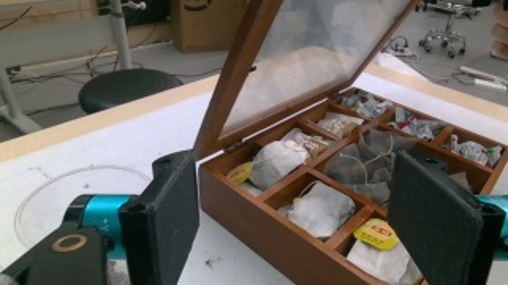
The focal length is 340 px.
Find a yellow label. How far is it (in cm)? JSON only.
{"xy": [374, 233], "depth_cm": 24.1}
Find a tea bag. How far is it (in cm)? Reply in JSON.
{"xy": [323, 208], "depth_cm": 25.9}
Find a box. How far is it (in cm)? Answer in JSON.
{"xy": [317, 29], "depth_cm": 26.7}
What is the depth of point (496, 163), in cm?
34.3
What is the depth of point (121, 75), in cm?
110.2
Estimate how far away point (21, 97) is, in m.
1.90
